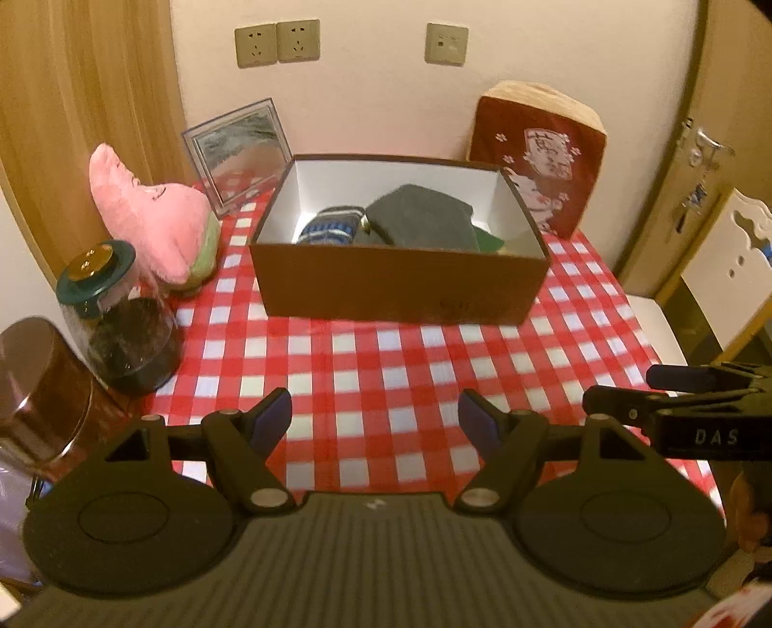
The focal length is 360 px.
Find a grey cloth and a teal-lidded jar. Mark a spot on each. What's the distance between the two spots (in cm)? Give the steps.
Grey cloth: at (414, 217), depth ≈ 50.7 cm
Teal-lidded jar: at (121, 323), depth ≈ 29.4 cm
Offset in the image plane ≈ 34.2 cm
Depth offset = 50.7 - 29.4 = 21.3 cm
Total distance = sqrt(offset in the image plane^2 + depth offset^2) = sqrt(34.2^2 + 21.3^2) = 40.3 cm
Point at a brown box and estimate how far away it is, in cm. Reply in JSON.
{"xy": [304, 280], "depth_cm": 40.4}
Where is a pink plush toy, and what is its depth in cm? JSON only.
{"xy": [170, 223], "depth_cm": 39.6}
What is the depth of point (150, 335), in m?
0.33
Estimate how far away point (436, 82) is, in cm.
64.1
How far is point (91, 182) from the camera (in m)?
0.35
